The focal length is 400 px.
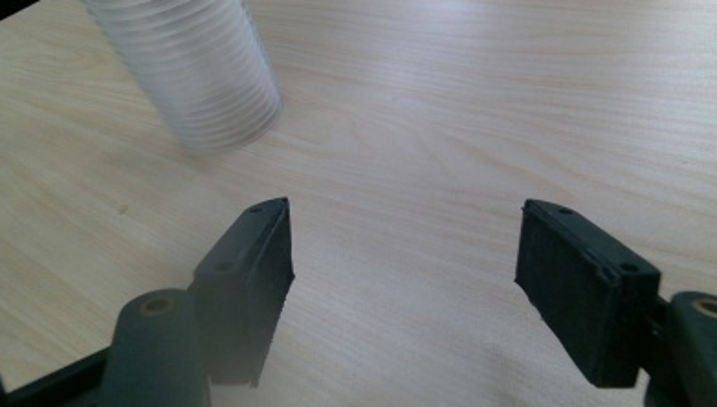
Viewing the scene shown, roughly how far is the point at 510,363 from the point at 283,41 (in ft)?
0.885

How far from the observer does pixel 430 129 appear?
0.210 m

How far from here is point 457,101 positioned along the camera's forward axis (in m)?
0.220

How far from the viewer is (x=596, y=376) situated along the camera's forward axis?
0.072 m

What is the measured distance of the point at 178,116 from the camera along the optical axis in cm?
21.3

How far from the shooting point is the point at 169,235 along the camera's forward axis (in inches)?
7.74

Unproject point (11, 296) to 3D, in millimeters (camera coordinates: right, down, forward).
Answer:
(-163, 44, 191)

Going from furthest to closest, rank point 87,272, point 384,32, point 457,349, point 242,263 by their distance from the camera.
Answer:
point 384,32, point 87,272, point 457,349, point 242,263

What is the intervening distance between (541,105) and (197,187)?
188 millimetres

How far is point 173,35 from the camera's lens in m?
0.180

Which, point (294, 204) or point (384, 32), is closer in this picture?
point (294, 204)

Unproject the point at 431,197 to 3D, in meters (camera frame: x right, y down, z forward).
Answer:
(0.033, -0.003, 0.181)

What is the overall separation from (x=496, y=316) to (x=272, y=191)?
4.73 inches

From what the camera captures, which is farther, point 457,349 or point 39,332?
point 39,332

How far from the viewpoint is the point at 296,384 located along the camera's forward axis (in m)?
0.140

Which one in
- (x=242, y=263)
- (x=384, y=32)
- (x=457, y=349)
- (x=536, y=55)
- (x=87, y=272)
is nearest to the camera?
(x=242, y=263)

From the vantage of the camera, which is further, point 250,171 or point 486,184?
point 250,171

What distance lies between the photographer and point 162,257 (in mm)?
189

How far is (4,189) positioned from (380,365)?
257 mm

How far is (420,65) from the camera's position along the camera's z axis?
249mm

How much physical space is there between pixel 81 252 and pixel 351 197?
13.7 cm

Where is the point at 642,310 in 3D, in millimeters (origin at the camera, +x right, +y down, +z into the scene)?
(49, 18, 67)

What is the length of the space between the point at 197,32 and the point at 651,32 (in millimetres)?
253
